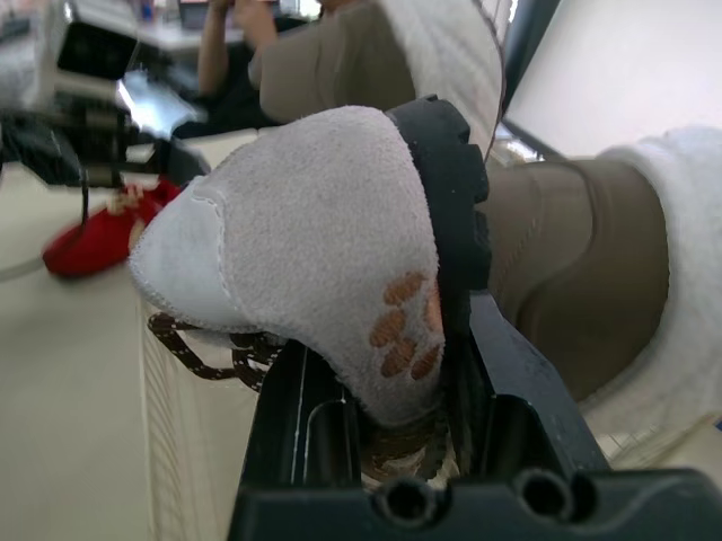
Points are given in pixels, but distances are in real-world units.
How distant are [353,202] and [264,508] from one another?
4.4cm

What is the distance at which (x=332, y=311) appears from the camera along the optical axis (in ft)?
0.196

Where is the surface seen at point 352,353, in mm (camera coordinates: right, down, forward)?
(-1, 12, 62)

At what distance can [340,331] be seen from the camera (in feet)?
0.200

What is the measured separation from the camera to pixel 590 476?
0.063 m

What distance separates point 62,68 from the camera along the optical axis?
258 millimetres

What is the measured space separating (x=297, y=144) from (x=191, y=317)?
3.1 centimetres

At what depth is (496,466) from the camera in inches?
2.82

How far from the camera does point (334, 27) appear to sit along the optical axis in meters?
0.193

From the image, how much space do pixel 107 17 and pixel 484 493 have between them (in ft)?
1.030

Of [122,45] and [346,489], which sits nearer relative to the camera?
[346,489]

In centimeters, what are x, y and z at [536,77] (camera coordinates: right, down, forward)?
(37.9, -41.5, 95.2)

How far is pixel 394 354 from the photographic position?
0.064 metres

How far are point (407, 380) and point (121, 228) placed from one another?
49.6 cm

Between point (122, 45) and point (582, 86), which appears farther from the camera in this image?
point (582, 86)

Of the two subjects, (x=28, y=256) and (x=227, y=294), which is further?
(x=28, y=256)

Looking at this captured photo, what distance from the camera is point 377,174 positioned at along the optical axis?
2.42 inches

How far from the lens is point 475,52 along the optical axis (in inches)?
7.28

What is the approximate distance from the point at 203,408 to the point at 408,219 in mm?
357

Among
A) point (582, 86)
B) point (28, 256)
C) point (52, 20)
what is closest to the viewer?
point (52, 20)

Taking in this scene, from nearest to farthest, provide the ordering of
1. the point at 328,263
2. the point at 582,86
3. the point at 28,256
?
1. the point at 328,263
2. the point at 28,256
3. the point at 582,86

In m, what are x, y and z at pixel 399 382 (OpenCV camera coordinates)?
(0.006, 0.017, 0.067)
